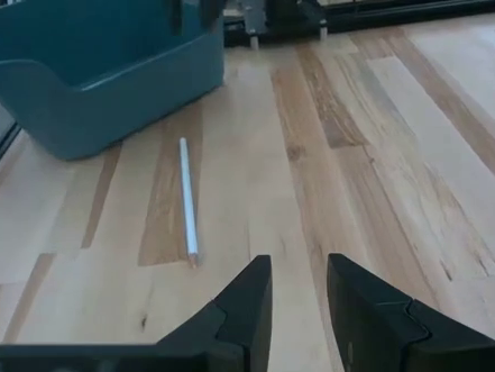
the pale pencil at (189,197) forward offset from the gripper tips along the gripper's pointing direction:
22.0 cm
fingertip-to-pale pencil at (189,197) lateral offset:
left by 8.1 cm
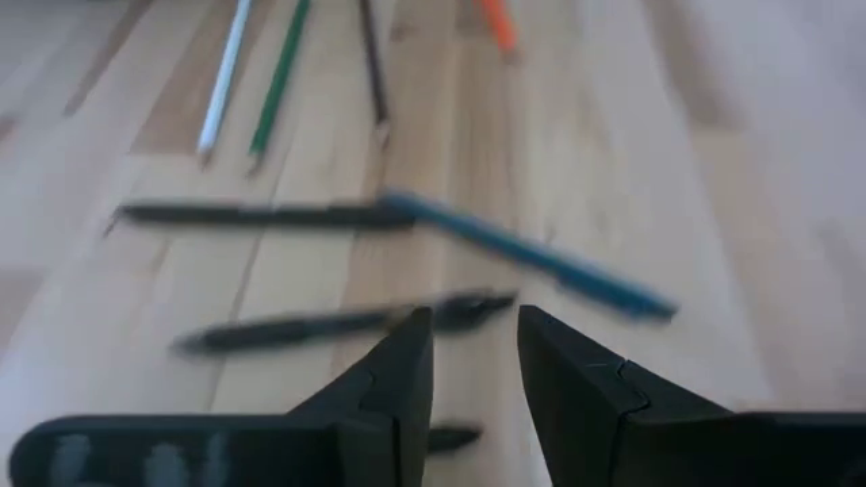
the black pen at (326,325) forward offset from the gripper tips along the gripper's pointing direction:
6.3 cm
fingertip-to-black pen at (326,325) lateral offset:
left by 5.6 cm
